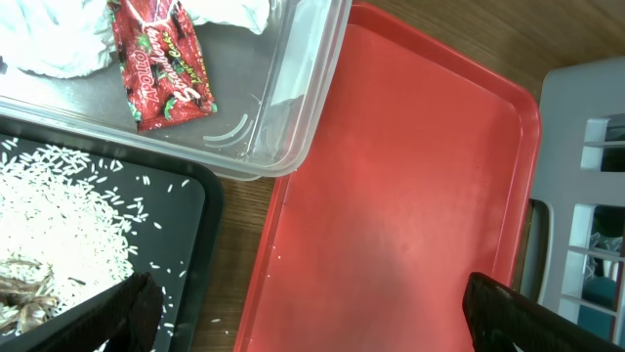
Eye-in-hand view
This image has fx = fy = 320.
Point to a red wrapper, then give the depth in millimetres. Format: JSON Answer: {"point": [160, 64], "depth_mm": 214}
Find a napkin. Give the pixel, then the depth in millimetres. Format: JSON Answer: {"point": [59, 39], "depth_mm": 189}
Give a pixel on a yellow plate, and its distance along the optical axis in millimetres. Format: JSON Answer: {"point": null, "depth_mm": null}
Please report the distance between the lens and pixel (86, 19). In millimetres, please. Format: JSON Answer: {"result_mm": 193}
